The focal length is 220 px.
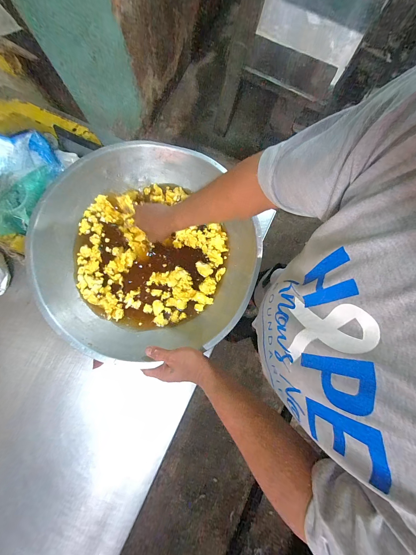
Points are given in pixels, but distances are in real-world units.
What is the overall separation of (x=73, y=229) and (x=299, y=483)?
624 mm

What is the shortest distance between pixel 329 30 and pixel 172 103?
3.000 ft

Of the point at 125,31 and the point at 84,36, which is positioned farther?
the point at 125,31

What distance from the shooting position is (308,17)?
1.168m

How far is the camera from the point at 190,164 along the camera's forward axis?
1.746ft

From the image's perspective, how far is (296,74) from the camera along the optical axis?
1102mm

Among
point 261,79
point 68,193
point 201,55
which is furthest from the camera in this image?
point 201,55

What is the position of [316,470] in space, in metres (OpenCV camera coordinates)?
(0.133, 0.237, 0.276)

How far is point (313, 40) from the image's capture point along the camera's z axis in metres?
1.200

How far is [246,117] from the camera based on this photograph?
54.55 inches

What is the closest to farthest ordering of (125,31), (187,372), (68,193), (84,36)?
(187,372) → (68,193) → (84,36) → (125,31)

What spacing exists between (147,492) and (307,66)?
5.573 feet

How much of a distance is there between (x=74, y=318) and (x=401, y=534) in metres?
0.528

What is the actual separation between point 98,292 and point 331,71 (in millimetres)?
1375

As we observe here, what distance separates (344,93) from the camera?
108.4 cm

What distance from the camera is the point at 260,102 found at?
1.278 metres

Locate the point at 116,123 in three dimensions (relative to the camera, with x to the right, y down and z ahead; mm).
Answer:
(-484, -808, 1179)

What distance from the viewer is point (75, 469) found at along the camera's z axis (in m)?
0.508

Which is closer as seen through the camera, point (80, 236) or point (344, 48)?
point (80, 236)

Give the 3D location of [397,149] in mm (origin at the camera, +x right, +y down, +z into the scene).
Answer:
(150, -102, 179)

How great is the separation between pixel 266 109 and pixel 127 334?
1.457 m

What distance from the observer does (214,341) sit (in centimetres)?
44.9

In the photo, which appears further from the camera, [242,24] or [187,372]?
[242,24]
